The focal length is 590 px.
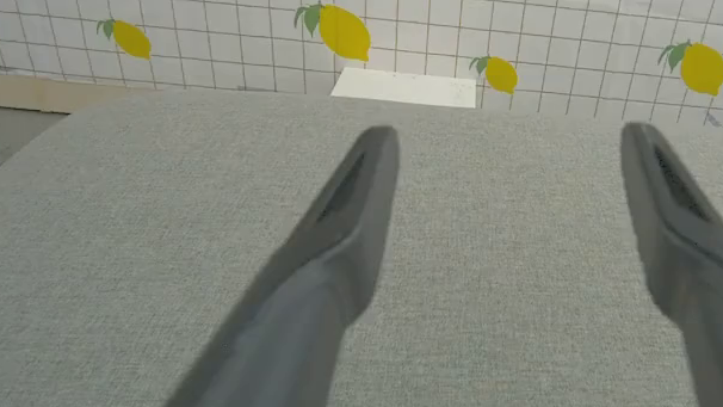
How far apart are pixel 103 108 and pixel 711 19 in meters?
0.821

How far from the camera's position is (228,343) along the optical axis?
0.074 meters

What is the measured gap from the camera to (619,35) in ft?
2.745

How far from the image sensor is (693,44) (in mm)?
823

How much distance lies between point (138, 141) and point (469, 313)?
0.255m

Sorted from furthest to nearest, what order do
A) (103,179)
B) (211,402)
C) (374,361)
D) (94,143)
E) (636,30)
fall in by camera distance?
(636,30) > (94,143) > (103,179) > (374,361) > (211,402)

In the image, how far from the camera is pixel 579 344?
0.251m

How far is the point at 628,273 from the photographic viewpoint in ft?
0.921

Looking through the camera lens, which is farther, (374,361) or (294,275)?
(374,361)

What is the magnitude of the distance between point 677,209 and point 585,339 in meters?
0.182

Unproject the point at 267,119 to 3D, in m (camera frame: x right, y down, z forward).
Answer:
(-0.064, -0.059, 0.422)

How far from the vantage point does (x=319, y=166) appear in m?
0.370

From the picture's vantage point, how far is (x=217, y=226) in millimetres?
329

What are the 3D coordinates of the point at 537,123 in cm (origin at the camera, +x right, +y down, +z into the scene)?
(12.8, -5.8, 41.6)

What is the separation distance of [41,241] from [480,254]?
22.0 cm

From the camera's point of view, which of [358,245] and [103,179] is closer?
[358,245]

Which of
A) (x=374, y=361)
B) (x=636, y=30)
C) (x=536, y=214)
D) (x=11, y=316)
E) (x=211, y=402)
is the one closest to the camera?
(x=211, y=402)

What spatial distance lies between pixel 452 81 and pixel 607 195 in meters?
0.628

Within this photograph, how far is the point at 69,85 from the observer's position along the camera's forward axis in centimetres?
107.4

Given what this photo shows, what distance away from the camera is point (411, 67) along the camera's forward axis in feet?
3.073

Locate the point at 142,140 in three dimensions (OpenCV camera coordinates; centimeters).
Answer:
(-14.0, -4.3, 41.1)

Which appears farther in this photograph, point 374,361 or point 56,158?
point 56,158

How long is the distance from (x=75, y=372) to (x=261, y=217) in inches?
4.18
